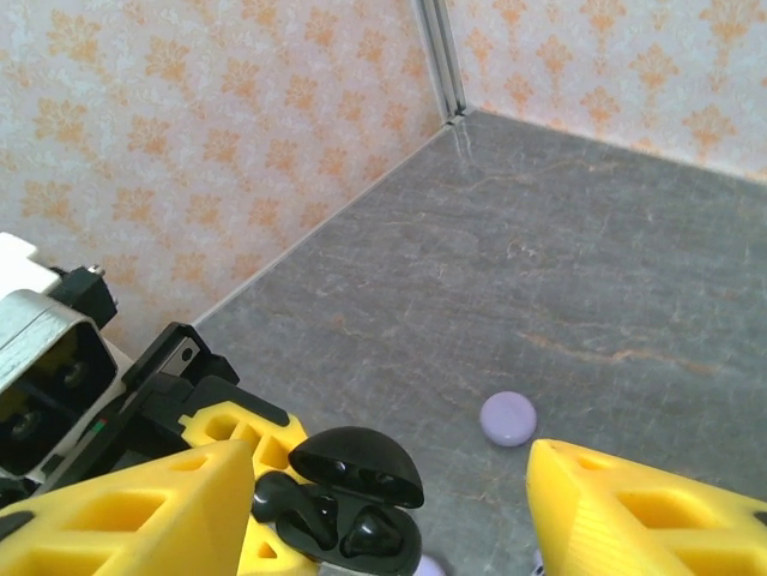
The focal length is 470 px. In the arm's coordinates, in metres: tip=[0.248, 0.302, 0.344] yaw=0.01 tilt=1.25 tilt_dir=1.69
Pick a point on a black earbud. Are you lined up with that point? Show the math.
Black earbud: at (374, 537)
Going straight down, the gripper lands: below the picture
Error right in the picture ≈ -0.025 m
Error up in the picture ≈ 0.004 m
Picture right, in the arm's axes = (cos(yaw), sin(yaw)) = (cos(0.01), sin(0.01)) = (1.000, 0.010)
Picture up, in the arm's axes = (-sin(yaw), cos(yaw)) = (-0.010, 1.000)
Move = error right · picture right + error up · picture up = -0.025 · (1.000, 0.010) + 0.004 · (-0.010, 1.000) = (-0.025, 0.004) m
Goal = tip + move = (0.248, 0.302) + (-0.025, 0.004) = (0.223, 0.306) m
Length of the move = √((-0.025)² + 0.004²) = 0.025 m
Lined up (within 0.02 m)? 0.025 ≥ 0.02, so no
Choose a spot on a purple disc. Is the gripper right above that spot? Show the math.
Purple disc: at (507, 417)
Going straight down, the gripper lands: below the picture
Error right in the picture ≈ 0.011 m
Error up in the picture ≈ 0.165 m
Picture right, in the arm's axes = (cos(yaw), sin(yaw)) = (cos(0.01), sin(0.01)) = (1.000, 0.010)
Picture up, in the arm's axes = (-sin(yaw), cos(yaw)) = (-0.010, 1.000)
Move = error right · picture right + error up · picture up = 0.011 · (1.000, 0.010) + 0.165 · (-0.010, 1.000) = (0.009, 0.165) m
Goal = tip + move = (0.248, 0.302) + (0.009, 0.165) = (0.257, 0.467) m
Length of the move = √(0.009² + 0.165²) = 0.165 m
Lined up (within 0.02 m)? 0.165 ≥ 0.02, so no
